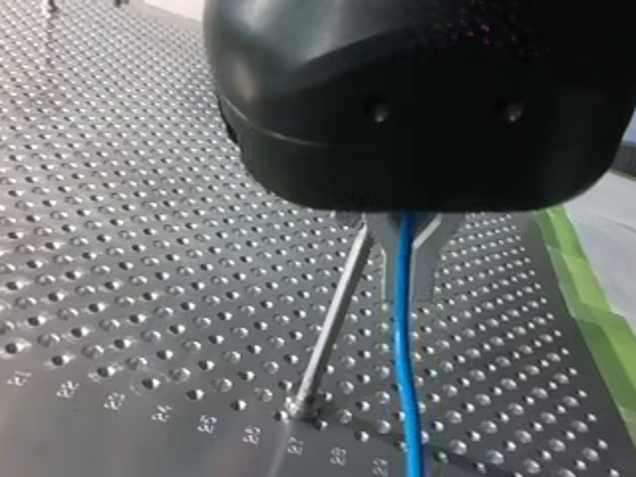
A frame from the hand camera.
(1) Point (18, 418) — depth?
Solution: Approximately 9.7 in.
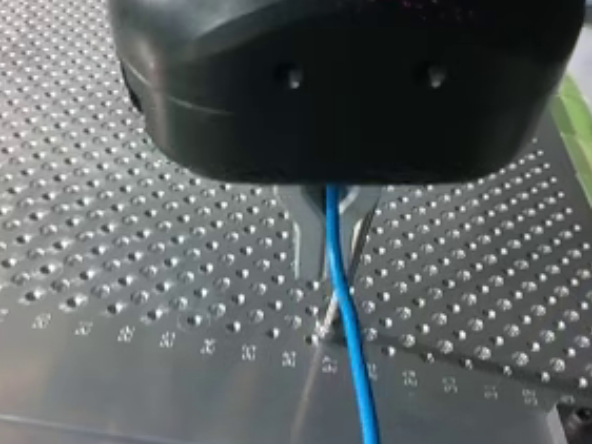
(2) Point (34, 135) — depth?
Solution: Approximately 16.7 in.
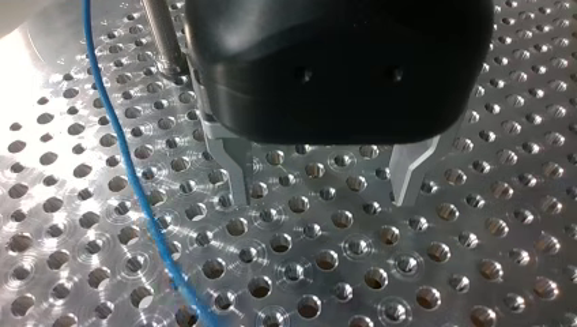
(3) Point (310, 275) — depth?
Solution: Approximately 6.4 in.
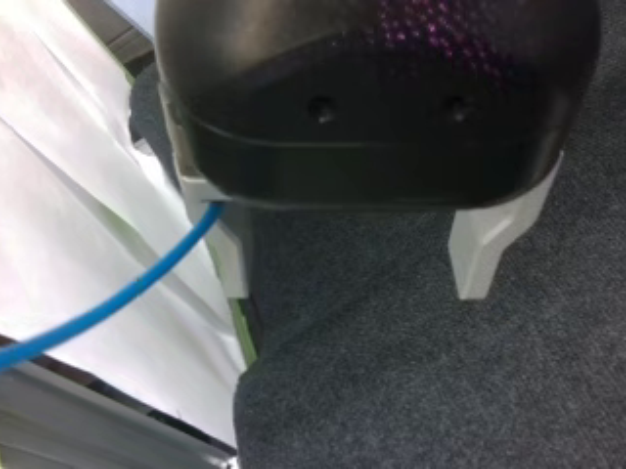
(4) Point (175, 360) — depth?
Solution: Approximately 20.1 in.
